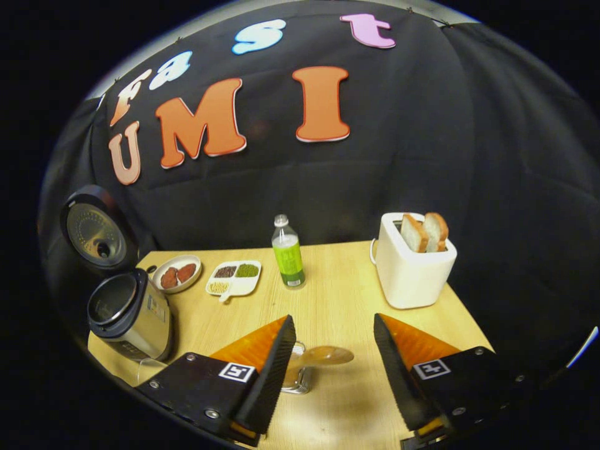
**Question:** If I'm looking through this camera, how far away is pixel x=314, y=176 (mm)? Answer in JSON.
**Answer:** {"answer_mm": 594}

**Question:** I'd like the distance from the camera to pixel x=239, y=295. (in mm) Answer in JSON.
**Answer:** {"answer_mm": 474}

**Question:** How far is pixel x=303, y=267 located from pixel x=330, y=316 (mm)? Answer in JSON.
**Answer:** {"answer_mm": 216}

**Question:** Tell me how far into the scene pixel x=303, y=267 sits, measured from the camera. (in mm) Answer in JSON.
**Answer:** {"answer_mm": 571}

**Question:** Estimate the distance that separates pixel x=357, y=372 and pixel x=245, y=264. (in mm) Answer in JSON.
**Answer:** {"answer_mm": 476}

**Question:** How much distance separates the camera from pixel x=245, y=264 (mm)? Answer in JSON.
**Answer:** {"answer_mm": 606}

